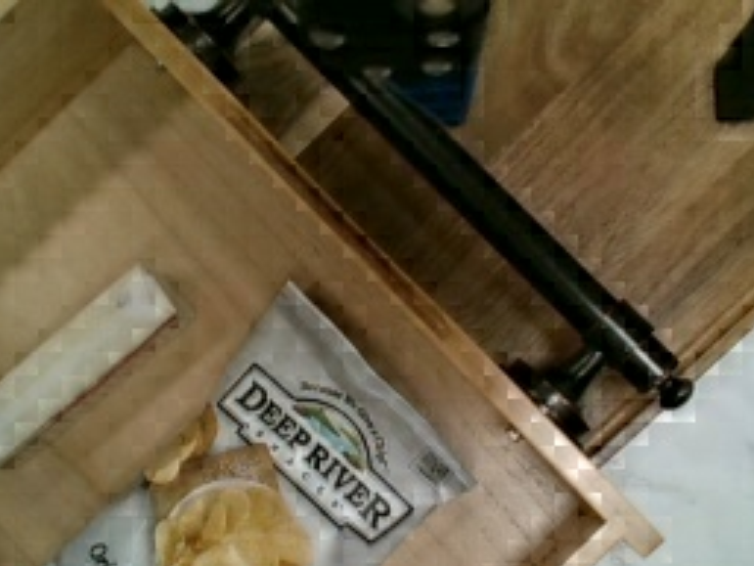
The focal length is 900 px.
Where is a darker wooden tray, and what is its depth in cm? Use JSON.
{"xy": [661, 189], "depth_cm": 45.6}
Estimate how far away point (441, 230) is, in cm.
46.5
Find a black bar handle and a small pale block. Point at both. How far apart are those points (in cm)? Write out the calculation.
Black bar handle: pixel (485, 221), depth ≈ 39.2 cm
Small pale block: pixel (66, 362), depth ≈ 41.9 cm
Difference across the image ≈ 20.2 cm
Depth difference = 41.9 - 39.2 = 2.7 cm
Distance = sqrt(difference across the image^2 + depth difference^2) = sqrt(20.2^2 + 2.7^2) = 20.4 cm
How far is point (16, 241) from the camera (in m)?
0.47
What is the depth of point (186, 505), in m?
0.41
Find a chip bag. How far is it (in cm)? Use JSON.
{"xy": [256, 502], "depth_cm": 40.7}
